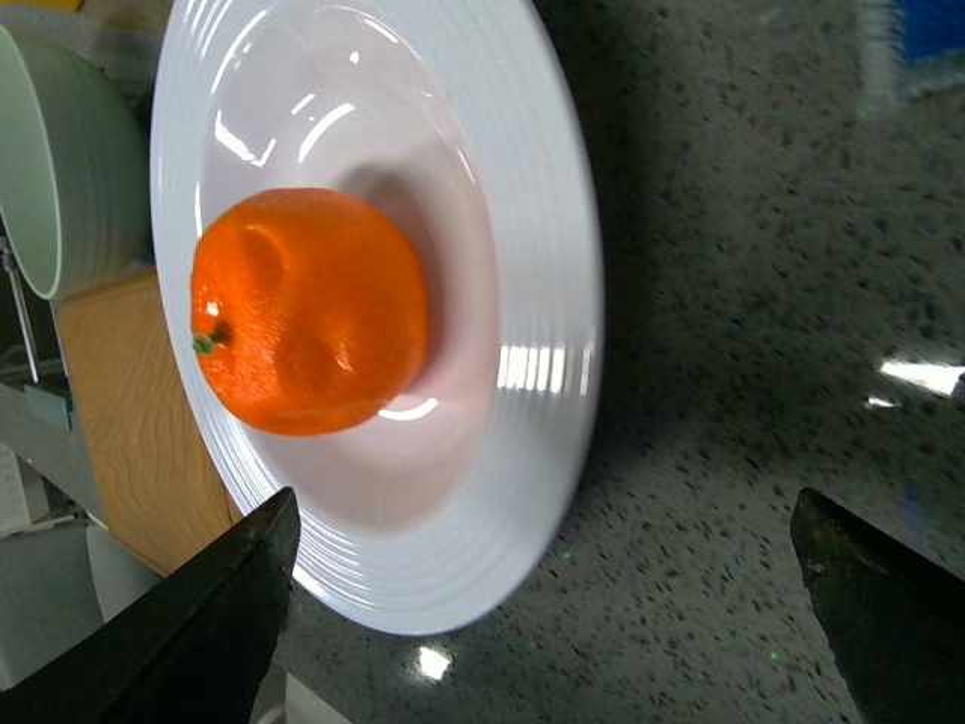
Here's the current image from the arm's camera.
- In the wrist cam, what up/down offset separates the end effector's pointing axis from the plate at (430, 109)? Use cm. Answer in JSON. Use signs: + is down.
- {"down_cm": -4.9}
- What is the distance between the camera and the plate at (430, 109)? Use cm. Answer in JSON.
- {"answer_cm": 16.3}
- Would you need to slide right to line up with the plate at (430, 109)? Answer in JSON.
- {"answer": false}
